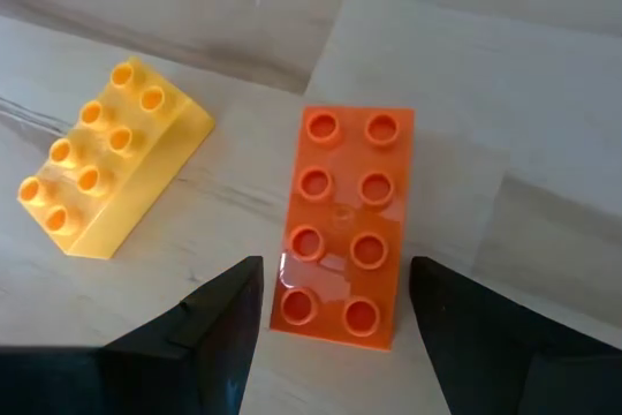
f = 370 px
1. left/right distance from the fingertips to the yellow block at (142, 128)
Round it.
6 centimeters to the left
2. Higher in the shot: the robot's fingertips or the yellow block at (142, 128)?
the yellow block at (142, 128)
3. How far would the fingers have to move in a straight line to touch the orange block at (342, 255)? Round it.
2 centimeters
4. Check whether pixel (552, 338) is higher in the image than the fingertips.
no
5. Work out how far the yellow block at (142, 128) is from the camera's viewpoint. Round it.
12 centimeters
